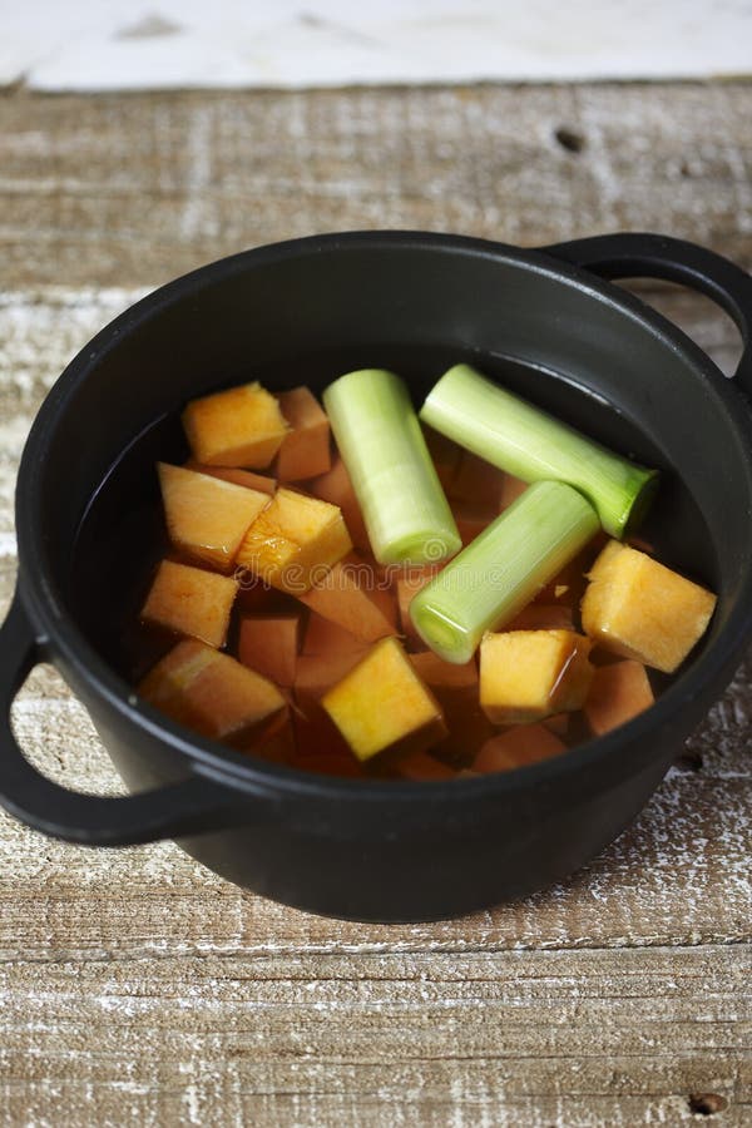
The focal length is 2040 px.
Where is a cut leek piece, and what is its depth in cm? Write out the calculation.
Location: (538, 445)
Opposite edges: (433, 390), (646, 505)
Size in the image = sqrt((646 - 433)**2 + (505 - 390)**2) = 242 px
Physical size ~ 7.4 cm
Distance = focal length * physical size / size in the image = 2040 * 7.4 / 242 = 62.4 cm
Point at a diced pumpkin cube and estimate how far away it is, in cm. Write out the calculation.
Location: (212, 693)
Opposite edges: (151, 671), (275, 716)
Size in the image = sqrt((275 - 151)**2 + (716 - 671)**2) = 132 px
Physical size ~ 3.6 cm
Distance = focal length * physical size / size in the image = 2040 * 3.6 / 132 = 55.6 cm
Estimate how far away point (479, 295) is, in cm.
63.3
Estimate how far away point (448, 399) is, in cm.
63.6
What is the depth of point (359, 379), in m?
0.637
